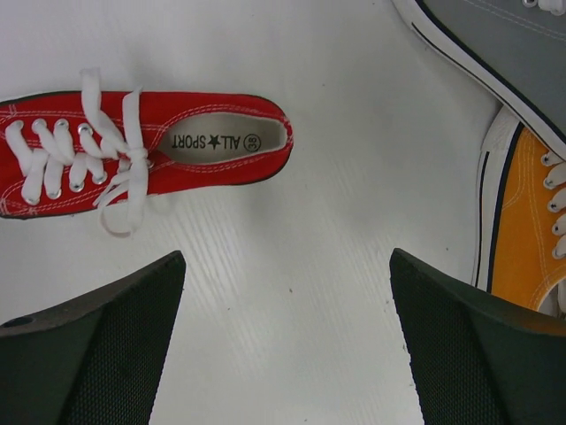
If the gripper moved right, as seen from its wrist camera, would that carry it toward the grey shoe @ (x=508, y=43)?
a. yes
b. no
a
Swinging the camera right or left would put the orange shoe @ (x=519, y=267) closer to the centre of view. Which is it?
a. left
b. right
b
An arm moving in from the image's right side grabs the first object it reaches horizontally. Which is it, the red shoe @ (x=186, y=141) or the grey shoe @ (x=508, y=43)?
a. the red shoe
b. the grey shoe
b
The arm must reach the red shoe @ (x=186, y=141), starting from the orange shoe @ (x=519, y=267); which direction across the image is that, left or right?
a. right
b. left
b
